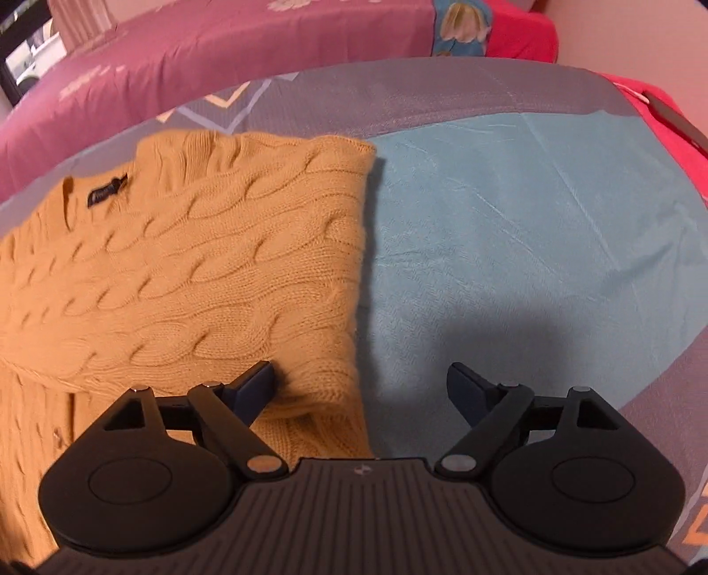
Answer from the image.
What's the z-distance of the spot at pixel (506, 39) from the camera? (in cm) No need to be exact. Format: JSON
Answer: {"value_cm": 59}
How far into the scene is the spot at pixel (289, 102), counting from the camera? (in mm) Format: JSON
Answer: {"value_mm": 277}
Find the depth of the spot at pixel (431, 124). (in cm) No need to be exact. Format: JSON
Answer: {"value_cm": 25}
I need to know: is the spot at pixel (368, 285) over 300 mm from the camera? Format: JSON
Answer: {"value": false}
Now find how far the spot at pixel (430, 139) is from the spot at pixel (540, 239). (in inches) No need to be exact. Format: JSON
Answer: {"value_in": 5}
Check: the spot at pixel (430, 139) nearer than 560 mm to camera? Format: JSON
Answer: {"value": true}
